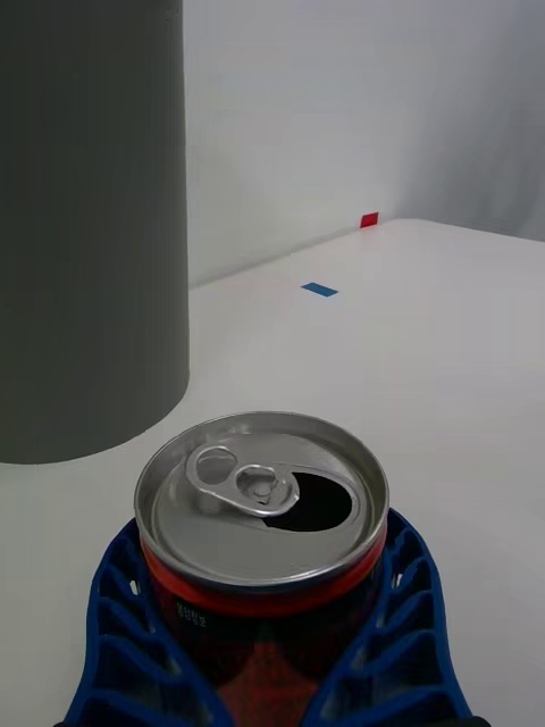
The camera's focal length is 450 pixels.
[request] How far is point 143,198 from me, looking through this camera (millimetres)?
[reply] Roughly 209 mm
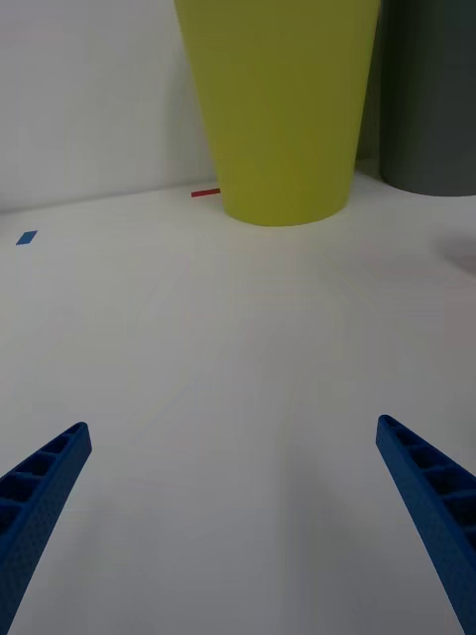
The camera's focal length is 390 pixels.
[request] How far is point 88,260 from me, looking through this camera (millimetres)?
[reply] Roughly 433 mm
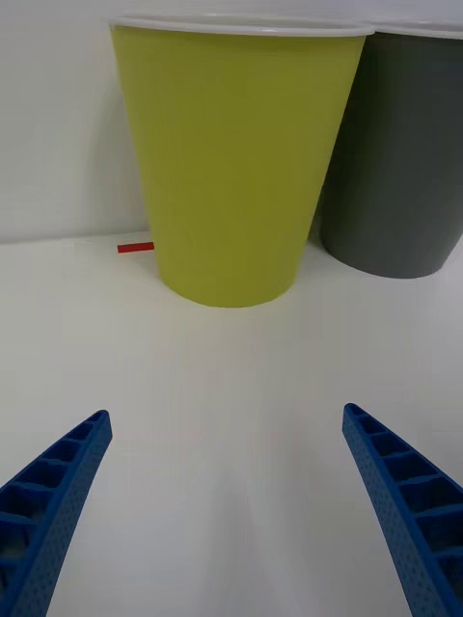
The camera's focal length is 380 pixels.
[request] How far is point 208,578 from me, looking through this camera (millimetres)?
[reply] Roughly 199 mm
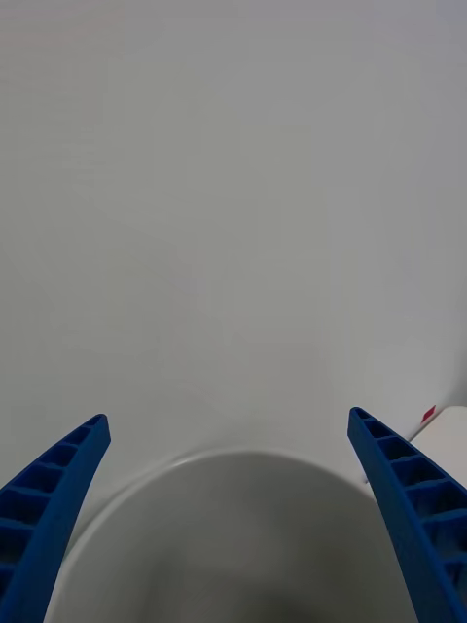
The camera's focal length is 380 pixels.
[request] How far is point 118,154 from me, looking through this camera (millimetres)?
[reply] Roughly 194 mm
